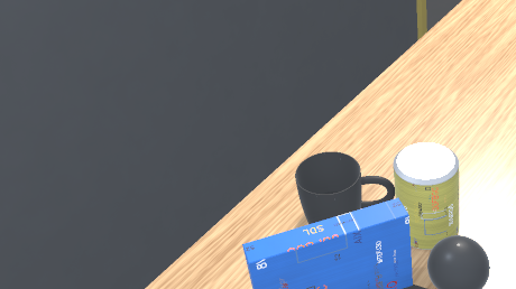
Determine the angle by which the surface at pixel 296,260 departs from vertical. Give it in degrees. 0 deg.
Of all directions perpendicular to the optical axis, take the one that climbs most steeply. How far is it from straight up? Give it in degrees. 37 deg.
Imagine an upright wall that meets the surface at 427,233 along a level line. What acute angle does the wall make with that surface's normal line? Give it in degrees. 90 deg.
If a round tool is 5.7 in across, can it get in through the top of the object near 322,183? No.
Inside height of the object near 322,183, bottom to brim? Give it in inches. 2.5 in.
